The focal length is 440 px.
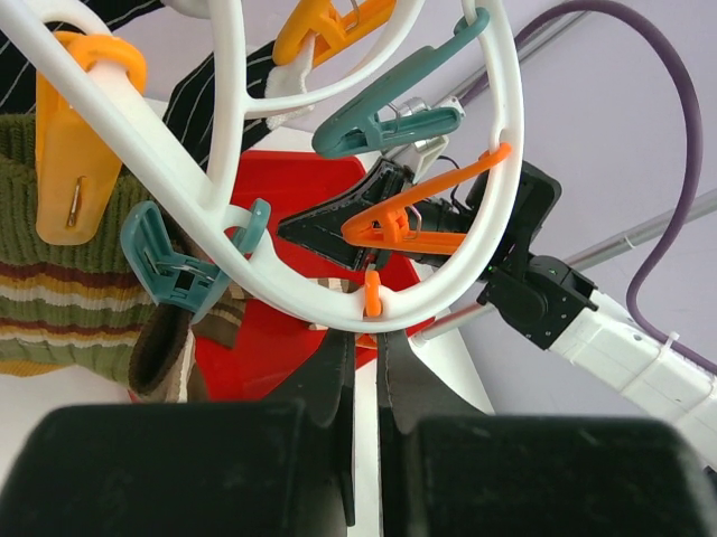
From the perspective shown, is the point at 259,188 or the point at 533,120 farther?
the point at 533,120

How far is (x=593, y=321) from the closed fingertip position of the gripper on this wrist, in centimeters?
28.3

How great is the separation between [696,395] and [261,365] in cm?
41.0

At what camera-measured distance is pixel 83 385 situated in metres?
0.403

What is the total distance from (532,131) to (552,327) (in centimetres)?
51.4

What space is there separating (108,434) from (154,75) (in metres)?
0.570

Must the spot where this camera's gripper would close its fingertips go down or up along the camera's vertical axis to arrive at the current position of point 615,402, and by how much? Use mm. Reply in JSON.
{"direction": "down", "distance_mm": 163}

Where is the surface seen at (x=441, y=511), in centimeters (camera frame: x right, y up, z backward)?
(0.6, -1.7, -3.4)

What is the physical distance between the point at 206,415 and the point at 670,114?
0.802m

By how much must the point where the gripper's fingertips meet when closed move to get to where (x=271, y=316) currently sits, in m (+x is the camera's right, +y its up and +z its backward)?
(-0.110, -0.018, -0.417)

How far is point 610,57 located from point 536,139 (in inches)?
6.15

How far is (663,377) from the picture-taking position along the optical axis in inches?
13.89

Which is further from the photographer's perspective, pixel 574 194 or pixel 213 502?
pixel 574 194

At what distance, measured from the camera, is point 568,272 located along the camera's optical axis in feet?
1.322

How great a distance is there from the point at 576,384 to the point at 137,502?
2.730 ft

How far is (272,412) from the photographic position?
3.9 cm

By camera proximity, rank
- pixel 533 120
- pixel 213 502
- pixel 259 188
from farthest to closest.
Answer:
pixel 533 120 → pixel 259 188 → pixel 213 502

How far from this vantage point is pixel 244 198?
1.908ft

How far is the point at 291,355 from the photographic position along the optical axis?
56.0cm

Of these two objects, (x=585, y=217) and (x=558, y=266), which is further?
(x=585, y=217)

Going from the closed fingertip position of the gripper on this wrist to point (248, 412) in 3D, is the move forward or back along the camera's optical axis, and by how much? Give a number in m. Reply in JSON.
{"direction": "back", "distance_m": 0.110}

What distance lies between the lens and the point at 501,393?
84.4 centimetres

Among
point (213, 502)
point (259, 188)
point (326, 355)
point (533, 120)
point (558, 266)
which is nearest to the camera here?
point (213, 502)

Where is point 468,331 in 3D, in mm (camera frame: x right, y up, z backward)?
(212, -87, -880)

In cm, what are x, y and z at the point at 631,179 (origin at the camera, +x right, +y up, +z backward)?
(41.4, 16.6, -67.9)

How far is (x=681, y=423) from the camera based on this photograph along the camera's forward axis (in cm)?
35.2

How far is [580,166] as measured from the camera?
28.47 inches
